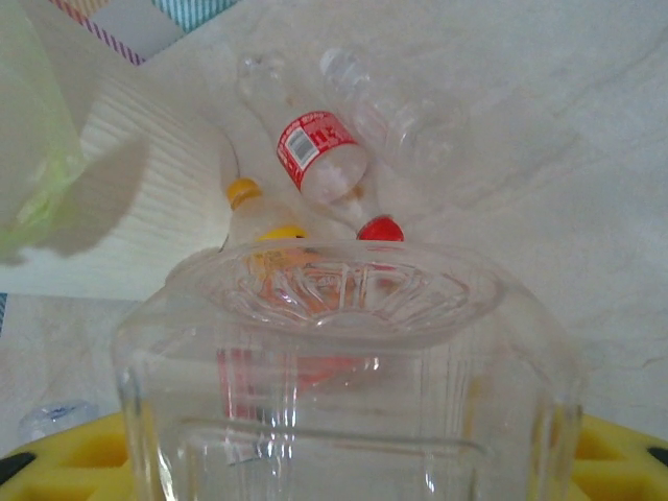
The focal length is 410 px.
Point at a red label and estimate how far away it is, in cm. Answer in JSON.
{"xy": [316, 133], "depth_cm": 32.0}
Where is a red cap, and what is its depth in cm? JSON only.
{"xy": [381, 229], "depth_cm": 29.0}
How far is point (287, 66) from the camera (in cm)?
41.1
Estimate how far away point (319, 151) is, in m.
0.312
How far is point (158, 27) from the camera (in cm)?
55.1
